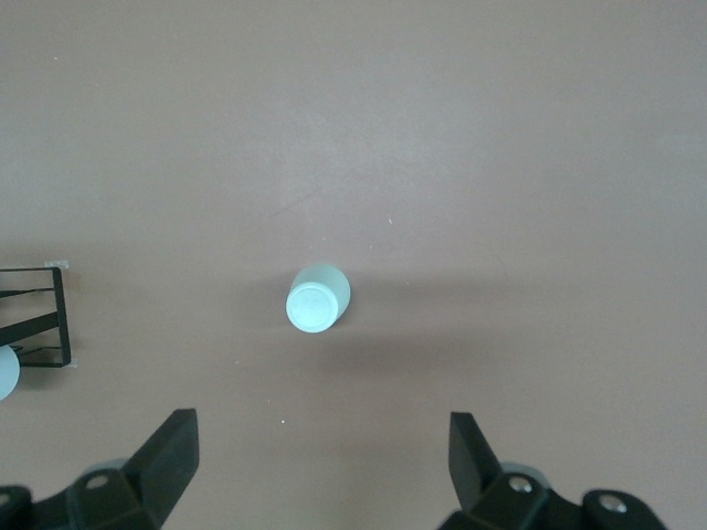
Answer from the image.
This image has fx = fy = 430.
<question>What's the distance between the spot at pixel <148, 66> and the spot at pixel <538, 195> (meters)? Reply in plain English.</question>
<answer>The segment joining the spot at pixel <148, 66> and the spot at pixel <538, 195> has a length of 0.497m.</answer>
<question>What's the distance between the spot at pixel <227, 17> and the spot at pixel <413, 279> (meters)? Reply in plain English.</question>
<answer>The segment joining the spot at pixel <227, 17> and the spot at pixel <413, 279> has a length of 0.386m.</answer>
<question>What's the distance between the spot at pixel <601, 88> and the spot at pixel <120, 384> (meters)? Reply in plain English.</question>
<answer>The segment joining the spot at pixel <601, 88> and the spot at pixel <120, 384> has a length of 0.711m.</answer>
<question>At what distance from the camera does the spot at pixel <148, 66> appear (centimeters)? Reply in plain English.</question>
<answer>The spot at pixel <148, 66> sits 51.2cm from the camera.</answer>
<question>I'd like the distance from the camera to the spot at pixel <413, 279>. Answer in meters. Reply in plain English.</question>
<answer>The spot at pixel <413, 279> sits 0.536m from the camera.</answer>
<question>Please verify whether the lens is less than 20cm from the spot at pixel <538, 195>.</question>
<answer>no</answer>
